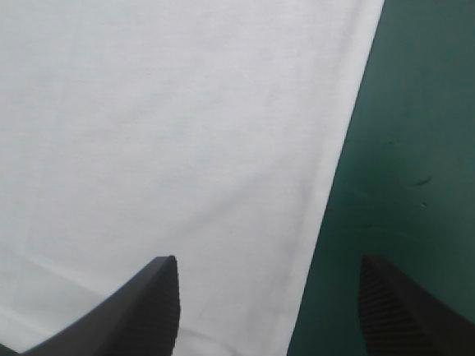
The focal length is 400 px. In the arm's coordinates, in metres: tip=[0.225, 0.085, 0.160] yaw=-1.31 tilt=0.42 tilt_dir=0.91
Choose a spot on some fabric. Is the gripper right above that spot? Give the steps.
Fabric: pixel (177, 127)
Spot straight below the gripper: (305, 239)
Error right in the image ~ -0.069 m
Error up in the image ~ 0.055 m
Image right, in the arm's axes = (cos(yaw), sin(yaw)) = (cos(-1.31), sin(-1.31)) = (0.258, -0.966)
Image up, in the arm's axes = (-sin(yaw), cos(yaw)) = (0.966, 0.258)
Move = error right * image right + error up * image up = -0.069 * (0.258, -0.966) + 0.055 * (0.966, 0.258) = (0.035, 0.081) m
Target = tip + move = (0.225, 0.085) + (0.035, 0.081) = (0.260, 0.166) m
Length of the move = sqrt(0.035**2 + 0.081**2) = 0.088 m
Lined up (within 0.02 m)? 0.088 >= 0.02, so no
